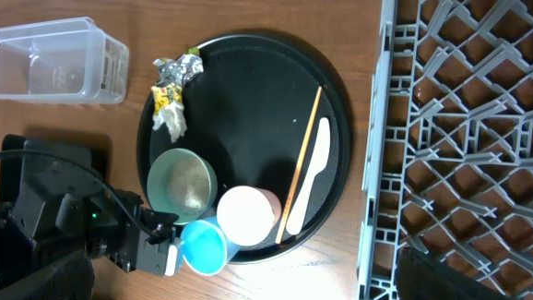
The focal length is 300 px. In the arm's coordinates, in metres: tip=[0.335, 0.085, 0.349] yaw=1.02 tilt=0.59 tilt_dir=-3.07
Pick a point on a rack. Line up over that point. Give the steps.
Rack: at (468, 138)
Spot straight below the gripper: (336, 199)
Gap right in the picture ~ 0.156 m
Gap up in the picture ~ 0.080 m
Picture right, in the arm's axes = (cos(yaw), sin(yaw)) = (cos(1.02), sin(1.02)) = (0.523, 0.852)
Picture up, in the arm's axes = (-sin(yaw), cos(yaw)) = (-0.852, 0.523)
Move = gap right * picture right + gap up * picture up = 0.156 * (0.523, 0.852) + 0.080 * (-0.852, 0.523) = (0.013, 0.175) m
Goal = tip + move = (0.335, 0.085) + (0.013, 0.175) = (0.348, 0.260) m
Length of the move = sqrt(0.013**2 + 0.175**2) = 0.175 m
Lined up already (within 0.02 m)? 0.175 >= 0.02, so no
